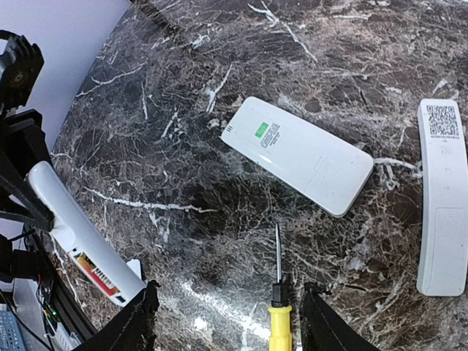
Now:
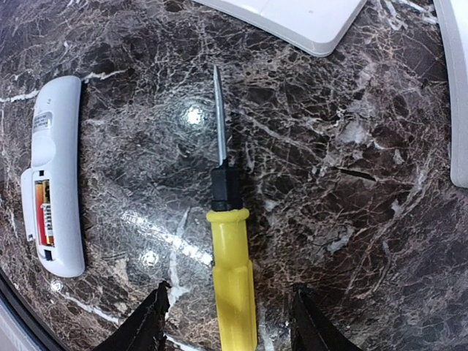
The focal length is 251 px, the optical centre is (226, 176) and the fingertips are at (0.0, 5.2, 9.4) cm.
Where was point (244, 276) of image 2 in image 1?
[286, 342]
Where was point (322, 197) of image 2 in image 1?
[334, 300]
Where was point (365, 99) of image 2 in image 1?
[363, 242]
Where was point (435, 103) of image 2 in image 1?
[411, 239]
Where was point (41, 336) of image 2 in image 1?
out of view
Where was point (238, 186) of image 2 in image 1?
[287, 292]
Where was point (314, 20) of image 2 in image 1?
[334, 198]
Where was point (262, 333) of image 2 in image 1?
out of view
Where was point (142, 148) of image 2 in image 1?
[230, 264]
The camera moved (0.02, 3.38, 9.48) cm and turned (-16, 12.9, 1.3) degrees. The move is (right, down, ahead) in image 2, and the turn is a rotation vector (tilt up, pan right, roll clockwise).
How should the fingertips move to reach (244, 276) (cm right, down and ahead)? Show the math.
Same point in image 1: (286, 342)
Lens distortion: too large to triangulate
Depth by eye ≈ 10.3 cm
Right of the camera ≈ 0.8 cm
Down from the camera ≈ 4.4 cm
From the fingertips = (right, down, depth) - fingertips = (0.8, 4.4, 10.3) - (0.0, 5.2, 9.4) = (0.8, -0.8, 0.9) cm
Would closing now pinch that exact spot? maybe
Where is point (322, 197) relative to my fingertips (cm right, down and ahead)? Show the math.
Same point in image 1: (334, 300)
Lens distortion: too large to triangulate
Depth by eye ≈ 10.7 cm
Right of the camera ≈ 4.3 cm
Down from the camera ≈ 1.0 cm
From the fingertips = (right, down, depth) - fingertips = (4.3, 1.0, 10.7) - (0.0, 5.2, 9.4) = (4.3, -4.2, 1.3) cm
Would closing now pinch that exact spot? no
